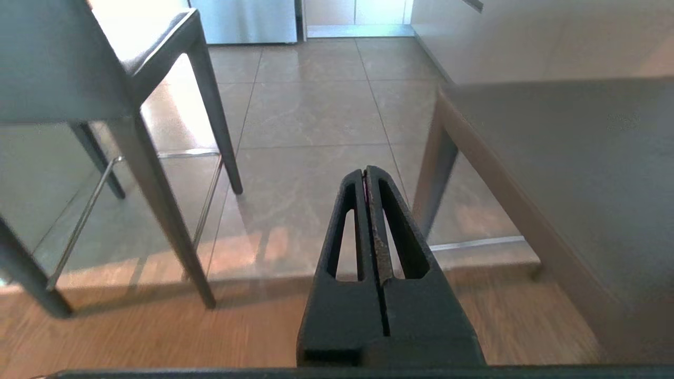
Comparing the point at x=229, y=337 with the point at x=605, y=132, the object at greater depth is the point at x=229, y=337.
Comparing the point at x=482, y=227 with the point at x=307, y=30, the object at greater depth is the point at x=307, y=30.
Comparing the point at x=510, y=358 with the point at x=230, y=35, the object at greater depth is the point at x=230, y=35.
The distance from the camera to the point at x=19, y=333 is 30.8 inches.
The vector from the point at x=230, y=35 to the point at x=229, y=337 has a length of 75.1 inches.
Straight-line distance, the point at x=19, y=333 to the point at x=510, y=358: 44.9 inches.
